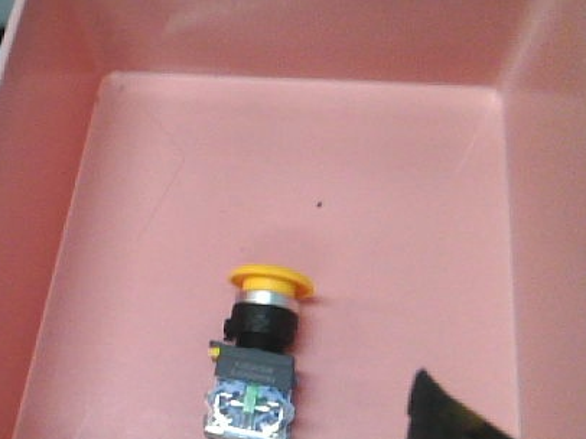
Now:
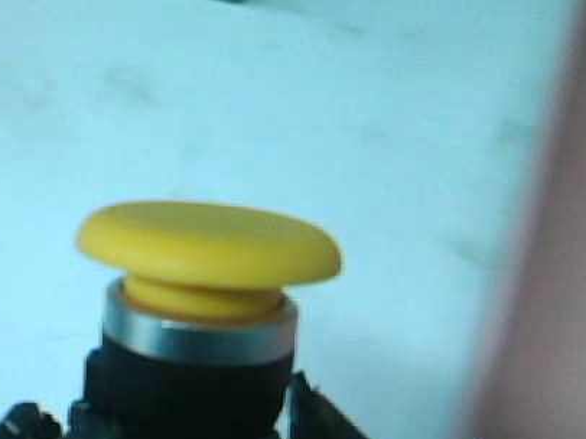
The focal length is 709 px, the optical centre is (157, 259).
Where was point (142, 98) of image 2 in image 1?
out of view
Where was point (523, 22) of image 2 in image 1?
hidden
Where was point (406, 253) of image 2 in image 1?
out of view
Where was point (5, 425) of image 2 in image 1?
on the gripper
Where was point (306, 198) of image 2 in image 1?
out of view
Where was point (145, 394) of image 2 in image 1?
moved
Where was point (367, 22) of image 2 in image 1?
out of view
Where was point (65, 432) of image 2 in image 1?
on the gripper
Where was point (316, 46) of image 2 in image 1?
out of view
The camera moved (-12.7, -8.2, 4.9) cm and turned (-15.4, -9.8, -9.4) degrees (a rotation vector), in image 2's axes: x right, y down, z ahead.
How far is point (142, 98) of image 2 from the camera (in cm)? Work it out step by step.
Match in image 1: out of view, so can't triangulate
Estimated depth: about 36.2 cm
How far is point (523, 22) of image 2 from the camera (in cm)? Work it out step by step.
Match in image 1: hidden, so can't triangulate
Estimated depth: about 32.1 cm
